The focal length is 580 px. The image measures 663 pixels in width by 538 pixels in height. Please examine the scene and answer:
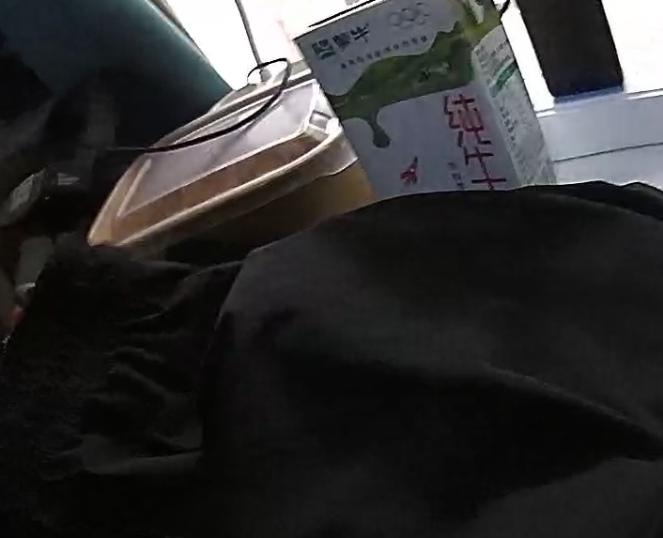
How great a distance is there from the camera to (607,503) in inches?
3.63

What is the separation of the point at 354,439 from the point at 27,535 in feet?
0.38

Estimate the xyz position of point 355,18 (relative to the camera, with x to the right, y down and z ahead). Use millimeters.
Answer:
(5, -90, 194)

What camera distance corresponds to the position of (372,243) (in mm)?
158

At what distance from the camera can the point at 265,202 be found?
25.5cm

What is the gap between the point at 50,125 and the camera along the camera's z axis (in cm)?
41.1

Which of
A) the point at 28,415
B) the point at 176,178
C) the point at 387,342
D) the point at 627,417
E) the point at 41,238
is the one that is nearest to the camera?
the point at 627,417

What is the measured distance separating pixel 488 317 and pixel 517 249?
0.02 metres

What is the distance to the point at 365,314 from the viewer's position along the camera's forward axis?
140 millimetres

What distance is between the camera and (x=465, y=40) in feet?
0.60

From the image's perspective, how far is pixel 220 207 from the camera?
25.7cm

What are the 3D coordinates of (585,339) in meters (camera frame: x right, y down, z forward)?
(0.057, 0.015, 0.122)

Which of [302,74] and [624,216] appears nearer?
[624,216]

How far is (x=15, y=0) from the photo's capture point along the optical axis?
354 mm

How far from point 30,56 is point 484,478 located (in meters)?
0.46

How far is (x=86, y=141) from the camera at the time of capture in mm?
358

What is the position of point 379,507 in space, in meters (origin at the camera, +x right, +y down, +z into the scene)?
(0.009, 0.050, 0.114)

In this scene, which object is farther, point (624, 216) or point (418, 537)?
point (624, 216)

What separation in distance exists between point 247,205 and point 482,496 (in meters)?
0.18

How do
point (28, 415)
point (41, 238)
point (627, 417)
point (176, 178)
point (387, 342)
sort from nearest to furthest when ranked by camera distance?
1. point (627, 417)
2. point (387, 342)
3. point (28, 415)
4. point (176, 178)
5. point (41, 238)

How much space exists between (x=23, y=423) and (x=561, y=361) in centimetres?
15.8

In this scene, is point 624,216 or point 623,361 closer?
point 623,361
